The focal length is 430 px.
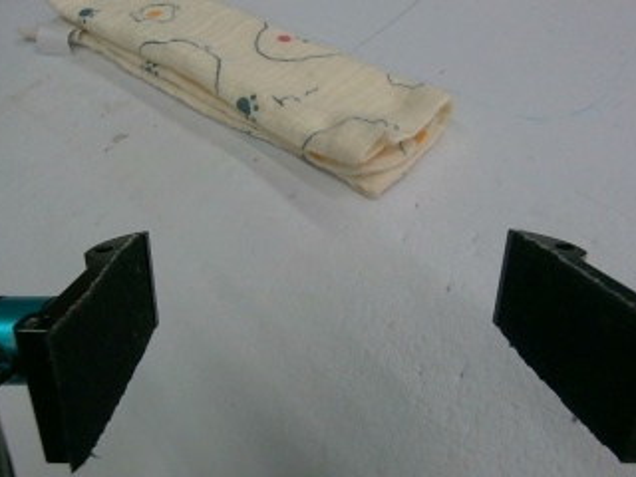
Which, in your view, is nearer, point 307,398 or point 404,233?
point 307,398

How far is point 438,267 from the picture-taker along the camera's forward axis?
0.576 feet

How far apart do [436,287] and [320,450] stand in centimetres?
7.3

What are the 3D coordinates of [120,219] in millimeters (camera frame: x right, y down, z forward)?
(-94, -9, 198)

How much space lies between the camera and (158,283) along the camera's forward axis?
0.177 meters

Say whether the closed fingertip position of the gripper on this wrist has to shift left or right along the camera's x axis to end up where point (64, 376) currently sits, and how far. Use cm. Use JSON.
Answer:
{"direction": "left", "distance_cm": 3.7}

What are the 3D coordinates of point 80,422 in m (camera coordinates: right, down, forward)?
(-0.038, 0.030, 0.066)

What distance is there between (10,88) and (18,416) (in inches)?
8.95

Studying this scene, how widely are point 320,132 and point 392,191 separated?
0.042 m

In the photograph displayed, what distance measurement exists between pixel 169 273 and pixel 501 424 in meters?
0.134

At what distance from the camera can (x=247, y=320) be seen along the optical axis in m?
0.165

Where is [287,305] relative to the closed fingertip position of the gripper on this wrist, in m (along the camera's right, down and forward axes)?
(-0.011, 0.020, 0.056)

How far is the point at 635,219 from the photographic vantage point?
7.28 inches

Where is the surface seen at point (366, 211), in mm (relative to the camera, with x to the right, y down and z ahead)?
(21, -12, 194)

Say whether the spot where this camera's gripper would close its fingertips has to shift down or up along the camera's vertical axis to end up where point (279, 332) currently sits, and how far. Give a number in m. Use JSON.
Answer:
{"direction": "down", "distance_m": 0.029}

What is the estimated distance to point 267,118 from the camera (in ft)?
0.670

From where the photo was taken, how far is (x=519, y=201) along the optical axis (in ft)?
0.633

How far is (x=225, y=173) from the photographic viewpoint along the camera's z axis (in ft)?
0.694

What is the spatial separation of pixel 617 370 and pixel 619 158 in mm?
166

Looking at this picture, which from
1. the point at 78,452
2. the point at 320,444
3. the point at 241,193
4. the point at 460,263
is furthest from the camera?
the point at 241,193

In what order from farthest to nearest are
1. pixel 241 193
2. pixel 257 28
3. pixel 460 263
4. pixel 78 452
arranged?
pixel 257 28 → pixel 241 193 → pixel 460 263 → pixel 78 452

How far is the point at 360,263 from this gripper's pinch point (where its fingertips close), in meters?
0.068

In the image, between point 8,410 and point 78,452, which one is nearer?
point 78,452

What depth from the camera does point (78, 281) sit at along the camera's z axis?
0.075 metres

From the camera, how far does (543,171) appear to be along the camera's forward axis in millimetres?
202

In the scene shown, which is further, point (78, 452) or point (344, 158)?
point (344, 158)

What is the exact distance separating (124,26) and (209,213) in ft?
0.491
